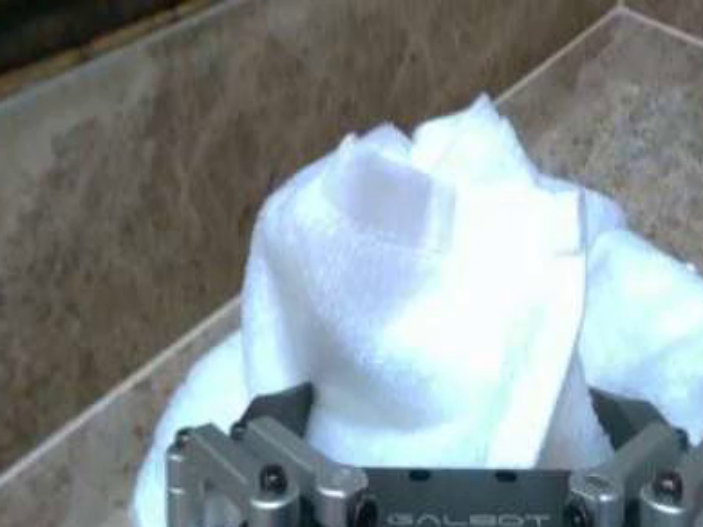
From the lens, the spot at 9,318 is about 10 inches away.
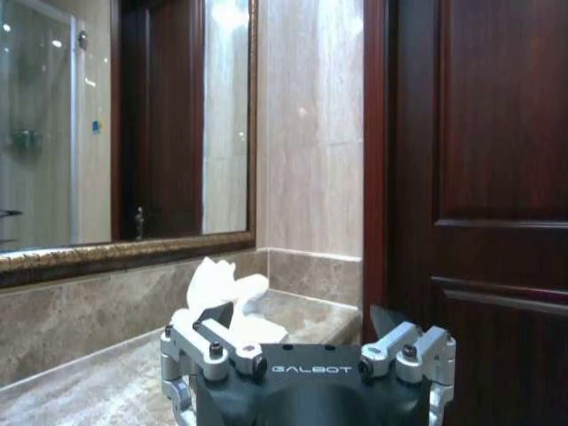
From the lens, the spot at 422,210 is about 36 inches away.
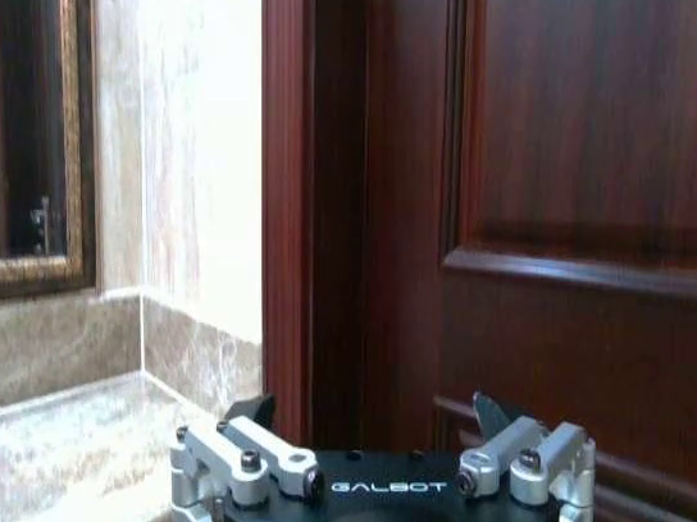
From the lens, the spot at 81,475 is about 20 inches away.
